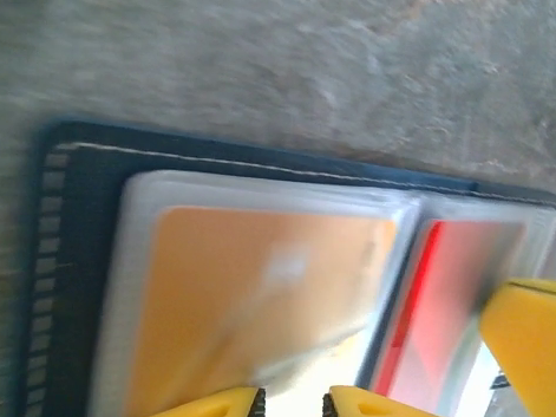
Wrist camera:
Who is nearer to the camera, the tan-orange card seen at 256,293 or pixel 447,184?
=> the tan-orange card seen at 256,293
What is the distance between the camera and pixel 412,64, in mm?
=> about 94 millimeters
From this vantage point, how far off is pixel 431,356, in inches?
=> about 5.4 inches
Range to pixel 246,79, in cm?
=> about 7.5 centimeters
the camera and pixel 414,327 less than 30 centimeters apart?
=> yes
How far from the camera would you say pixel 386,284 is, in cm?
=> about 11.2 centimeters
